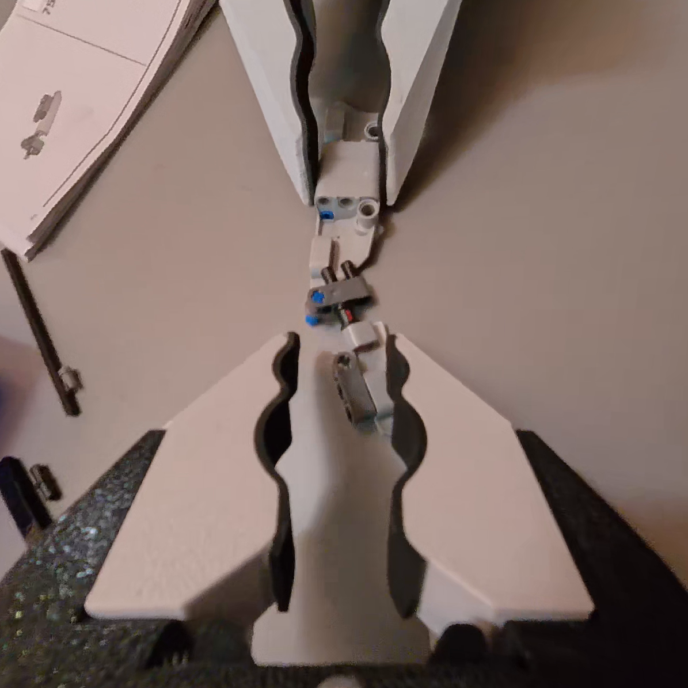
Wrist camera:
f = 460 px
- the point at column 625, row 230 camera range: 153 mm
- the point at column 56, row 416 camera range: 188 mm
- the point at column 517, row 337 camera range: 151 mm
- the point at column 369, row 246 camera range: 170 mm
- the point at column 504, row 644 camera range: 59 mm
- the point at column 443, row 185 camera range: 176 mm
